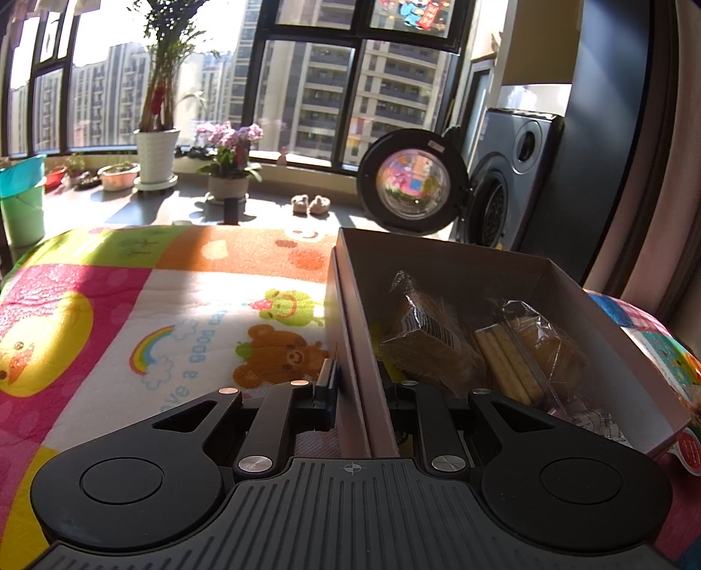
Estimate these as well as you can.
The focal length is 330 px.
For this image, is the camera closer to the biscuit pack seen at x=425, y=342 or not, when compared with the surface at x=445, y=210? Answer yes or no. yes
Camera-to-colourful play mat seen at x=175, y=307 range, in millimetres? Along the camera's viewing axis, the colourful play mat seen at x=175, y=307 is 230 millimetres out.
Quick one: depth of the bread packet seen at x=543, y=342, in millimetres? Relative to the camera, the bread packet seen at x=543, y=342 sits at a depth of 187 millimetres.
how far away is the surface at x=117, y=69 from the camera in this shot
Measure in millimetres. Along the camera's viewing axis, the surface at x=117, y=69 is 1718 millimetres out.
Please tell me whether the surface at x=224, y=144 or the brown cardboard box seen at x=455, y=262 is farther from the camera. Checking the surface at x=224, y=144 against the brown cardboard box seen at x=455, y=262, the farther from the camera turns out to be the surface at x=224, y=144.
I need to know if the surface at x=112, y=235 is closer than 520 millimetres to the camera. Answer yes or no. yes
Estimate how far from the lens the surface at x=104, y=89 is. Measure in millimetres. From the look of it, the surface at x=104, y=89 is 1787 millimetres from the camera.
